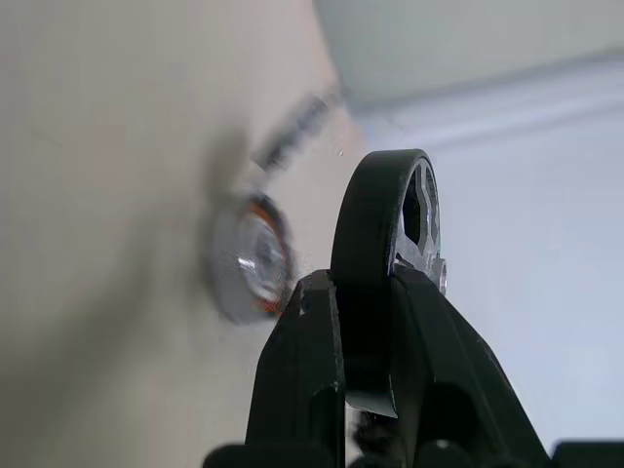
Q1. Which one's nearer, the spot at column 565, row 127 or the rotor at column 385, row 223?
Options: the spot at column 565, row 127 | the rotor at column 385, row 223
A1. the rotor at column 385, row 223

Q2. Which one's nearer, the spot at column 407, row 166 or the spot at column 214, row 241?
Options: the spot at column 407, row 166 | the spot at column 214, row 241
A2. the spot at column 407, row 166

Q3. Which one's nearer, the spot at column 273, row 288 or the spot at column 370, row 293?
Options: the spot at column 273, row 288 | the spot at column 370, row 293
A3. the spot at column 370, row 293

